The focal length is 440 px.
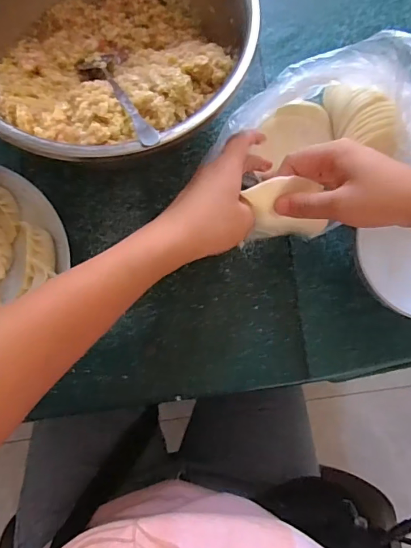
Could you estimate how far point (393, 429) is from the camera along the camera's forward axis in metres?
1.076

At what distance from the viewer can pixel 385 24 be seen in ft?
1.598

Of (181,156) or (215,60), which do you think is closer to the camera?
(215,60)

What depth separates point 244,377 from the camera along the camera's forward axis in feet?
1.314

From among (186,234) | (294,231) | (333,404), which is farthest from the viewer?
(333,404)

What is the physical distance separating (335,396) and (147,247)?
3.076 ft

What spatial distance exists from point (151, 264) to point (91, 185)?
5.77 inches

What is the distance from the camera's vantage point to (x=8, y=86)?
15.42 inches

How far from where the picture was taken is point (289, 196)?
1.112 ft

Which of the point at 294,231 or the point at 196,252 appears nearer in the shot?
the point at 196,252

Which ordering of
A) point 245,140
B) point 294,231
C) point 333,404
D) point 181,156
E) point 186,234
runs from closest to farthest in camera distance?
1. point 186,234
2. point 245,140
3. point 294,231
4. point 181,156
5. point 333,404

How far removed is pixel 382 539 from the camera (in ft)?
1.381

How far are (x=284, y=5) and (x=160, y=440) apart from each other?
568 mm

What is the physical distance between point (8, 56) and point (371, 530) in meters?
0.570

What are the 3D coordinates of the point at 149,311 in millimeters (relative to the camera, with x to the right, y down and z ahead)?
(-52, 34, 408)

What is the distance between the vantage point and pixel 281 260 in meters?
0.423

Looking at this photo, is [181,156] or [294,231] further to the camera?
[181,156]

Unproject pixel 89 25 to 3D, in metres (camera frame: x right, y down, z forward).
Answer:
(-0.117, -0.252, 0.437)

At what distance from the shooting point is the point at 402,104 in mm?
373

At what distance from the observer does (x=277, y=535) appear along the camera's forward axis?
26.6cm

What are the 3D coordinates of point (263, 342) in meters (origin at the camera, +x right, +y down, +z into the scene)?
(0.053, 0.062, 0.408)

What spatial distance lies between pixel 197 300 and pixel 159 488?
22.2cm

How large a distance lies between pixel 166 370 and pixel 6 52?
34.3cm
